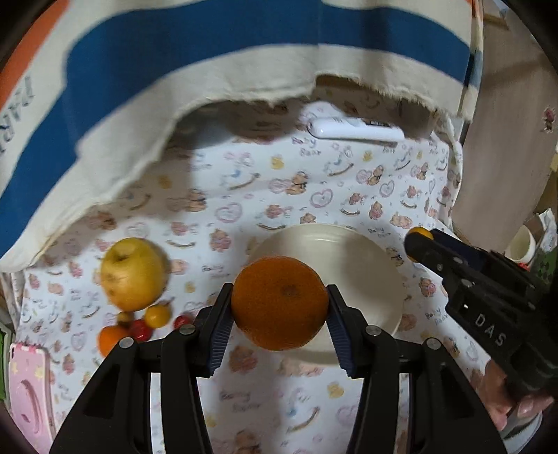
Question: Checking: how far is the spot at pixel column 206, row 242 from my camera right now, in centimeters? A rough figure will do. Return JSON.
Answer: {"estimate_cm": 29}

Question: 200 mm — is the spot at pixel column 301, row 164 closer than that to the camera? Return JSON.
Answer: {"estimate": false}

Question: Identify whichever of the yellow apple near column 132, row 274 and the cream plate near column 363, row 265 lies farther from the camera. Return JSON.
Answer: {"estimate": "cream plate"}

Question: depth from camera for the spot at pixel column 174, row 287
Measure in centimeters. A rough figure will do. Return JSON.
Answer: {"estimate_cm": 26}

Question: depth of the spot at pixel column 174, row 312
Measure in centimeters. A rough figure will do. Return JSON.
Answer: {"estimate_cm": 23}

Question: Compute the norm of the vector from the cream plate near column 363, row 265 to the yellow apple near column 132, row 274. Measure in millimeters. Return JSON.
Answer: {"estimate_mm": 286}

